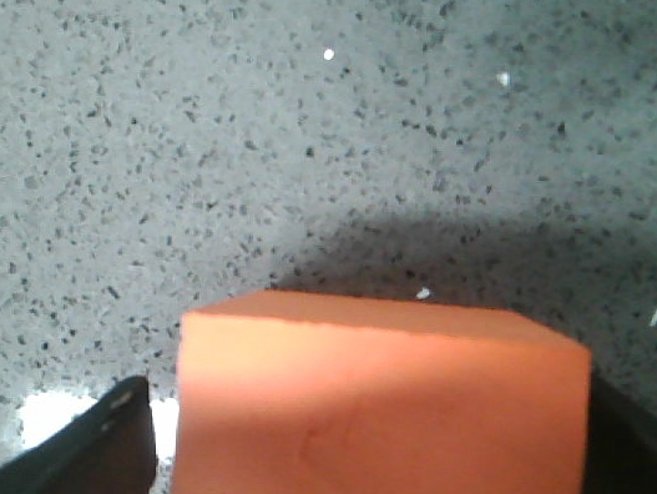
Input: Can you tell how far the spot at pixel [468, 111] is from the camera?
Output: 14.9cm
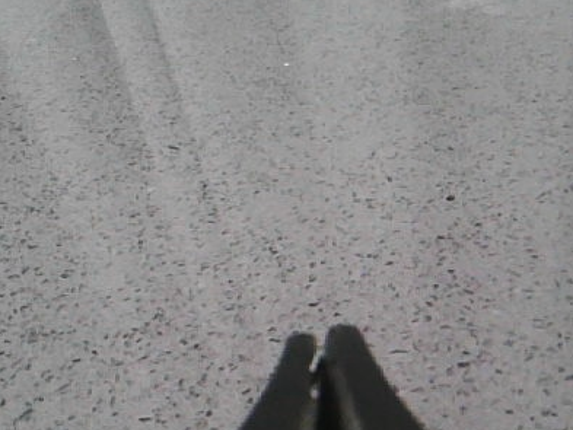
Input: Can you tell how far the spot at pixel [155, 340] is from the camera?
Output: 21.8cm
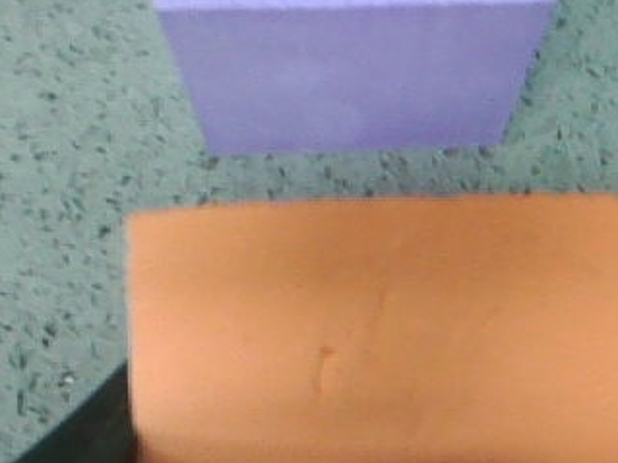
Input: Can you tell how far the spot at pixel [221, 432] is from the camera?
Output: 9.8cm
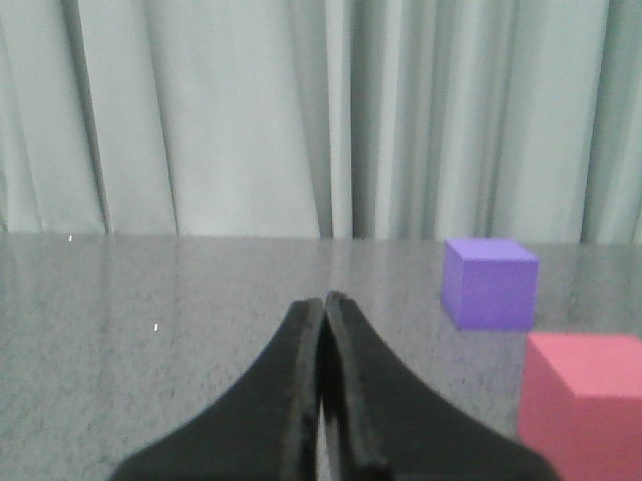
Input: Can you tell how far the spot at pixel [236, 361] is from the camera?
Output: 35.0cm
